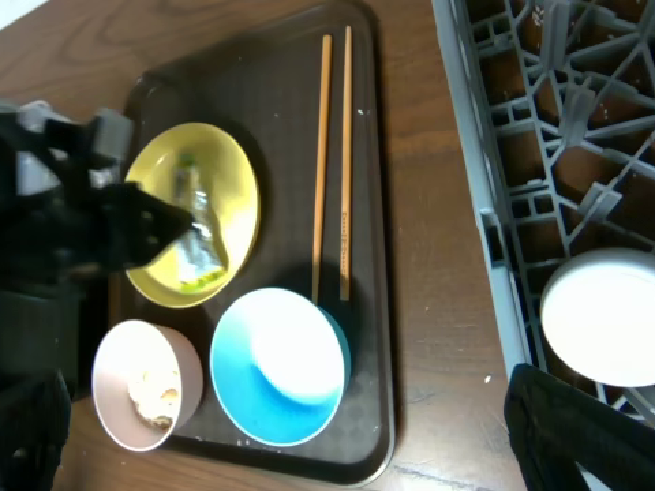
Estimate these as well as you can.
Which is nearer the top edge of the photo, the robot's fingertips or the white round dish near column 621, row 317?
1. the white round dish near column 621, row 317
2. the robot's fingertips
1
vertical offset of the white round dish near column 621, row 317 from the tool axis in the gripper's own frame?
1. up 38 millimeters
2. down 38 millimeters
2
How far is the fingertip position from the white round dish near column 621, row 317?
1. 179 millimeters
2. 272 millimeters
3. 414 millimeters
1
